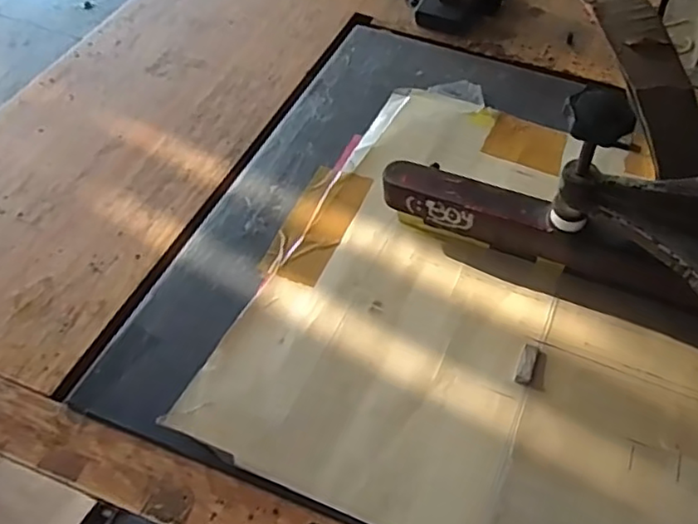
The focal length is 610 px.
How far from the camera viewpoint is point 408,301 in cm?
42.3

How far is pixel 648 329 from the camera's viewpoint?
38.9 cm

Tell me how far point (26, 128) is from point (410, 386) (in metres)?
0.39

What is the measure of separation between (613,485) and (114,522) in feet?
3.61

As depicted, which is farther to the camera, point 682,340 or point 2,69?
point 2,69

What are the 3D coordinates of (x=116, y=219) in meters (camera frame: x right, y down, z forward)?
(-0.165, -0.035, 0.500)

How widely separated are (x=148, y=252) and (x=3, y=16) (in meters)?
0.36

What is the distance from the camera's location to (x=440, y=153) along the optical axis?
0.48 meters

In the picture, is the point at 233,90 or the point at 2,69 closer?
the point at 233,90

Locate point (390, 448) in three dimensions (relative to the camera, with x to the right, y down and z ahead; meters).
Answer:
(0.029, 0.108, 0.375)

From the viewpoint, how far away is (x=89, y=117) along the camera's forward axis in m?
0.56

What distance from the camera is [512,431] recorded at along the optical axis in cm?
36.7

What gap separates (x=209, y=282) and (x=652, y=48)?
13.55 inches

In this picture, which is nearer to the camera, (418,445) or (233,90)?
(418,445)

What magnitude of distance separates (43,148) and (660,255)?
483 mm

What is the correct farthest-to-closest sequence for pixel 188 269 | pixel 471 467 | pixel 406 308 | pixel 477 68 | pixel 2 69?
pixel 2 69 → pixel 477 68 → pixel 188 269 → pixel 406 308 → pixel 471 467

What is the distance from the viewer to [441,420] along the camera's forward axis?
37.8cm

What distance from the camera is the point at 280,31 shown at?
0.60m

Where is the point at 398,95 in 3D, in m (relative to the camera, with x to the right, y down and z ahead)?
(0.047, -0.147, 0.527)

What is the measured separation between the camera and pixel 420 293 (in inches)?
16.75

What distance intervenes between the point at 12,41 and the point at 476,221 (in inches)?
20.01

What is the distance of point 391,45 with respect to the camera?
56.9 cm

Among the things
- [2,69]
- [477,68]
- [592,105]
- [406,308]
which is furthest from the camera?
[2,69]
